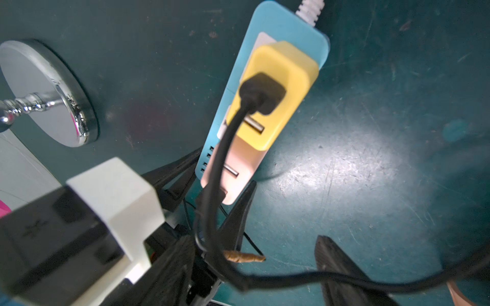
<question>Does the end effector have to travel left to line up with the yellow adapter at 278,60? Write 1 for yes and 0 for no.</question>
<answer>0</answer>
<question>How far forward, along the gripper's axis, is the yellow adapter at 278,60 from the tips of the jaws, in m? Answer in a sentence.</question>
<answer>The approach-axis offset between the TCP and the yellow adapter at 278,60 is 0.028 m.</answer>
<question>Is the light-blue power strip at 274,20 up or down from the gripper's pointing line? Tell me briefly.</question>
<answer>You'd move up.</answer>
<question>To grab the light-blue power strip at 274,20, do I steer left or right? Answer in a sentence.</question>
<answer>To grasp the light-blue power strip at 274,20, the jaws have to slide right.</answer>
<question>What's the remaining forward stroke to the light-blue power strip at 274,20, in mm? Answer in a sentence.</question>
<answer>The forward distance from the fingertips along the gripper's axis to the light-blue power strip at 274,20 is 52 mm.</answer>
